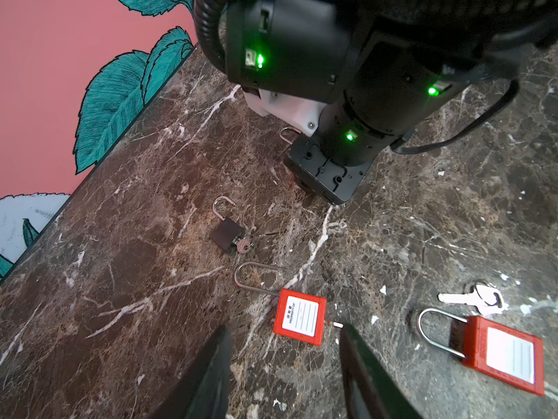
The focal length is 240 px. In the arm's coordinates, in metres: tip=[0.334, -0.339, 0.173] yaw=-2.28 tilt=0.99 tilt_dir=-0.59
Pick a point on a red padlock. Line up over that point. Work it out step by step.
Red padlock: at (502, 351)
Spot straight below the gripper: (308, 340)
Gap right in the picture ≈ 0.153 m
Gap up in the picture ≈ -0.010 m
Picture right, in the arm's axes = (cos(yaw), sin(yaw)) = (cos(-2.28), sin(-2.28)) = (-0.651, -0.759)
Picture up, in the arm's axes = (-sin(yaw), cos(yaw)) = (0.759, -0.651)
Move = gap right · picture right + gap up · picture up = 0.153 · (-0.651, -0.759) + (-0.010) · (0.759, -0.651) = (-0.107, -0.110) m
Goal = tip + move = (0.334, -0.339) + (-0.107, -0.110) = (0.227, -0.449) m
Length of the move = √((-0.107)² + (-0.110)²) = 0.153 m
Already lined up (within 0.02 m)? 0.153 ≥ 0.02, so no
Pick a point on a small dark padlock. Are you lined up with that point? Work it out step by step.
Small dark padlock: at (227, 236)
Spot straight below the gripper: (308, 340)
Gap right in the picture ≈ -0.089 m
Gap up in the picture ≈ 0.102 m
Picture right, in the arm's axes = (cos(yaw), sin(yaw)) = (cos(-2.28), sin(-2.28)) = (-0.651, -0.759)
Picture up, in the arm's axes = (-sin(yaw), cos(yaw)) = (0.759, -0.651)
Move = gap right · picture right + gap up · picture up = -0.089 · (-0.651, -0.759) + 0.102 · (0.759, -0.651) = (0.135, 0.001) m
Goal = tip + move = (0.334, -0.339) + (0.135, 0.001) = (0.469, -0.338) m
Length of the move = √(0.135² + 0.001²) = 0.135 m
Lined up (within 0.02 m)? 0.135 ≥ 0.02, so no
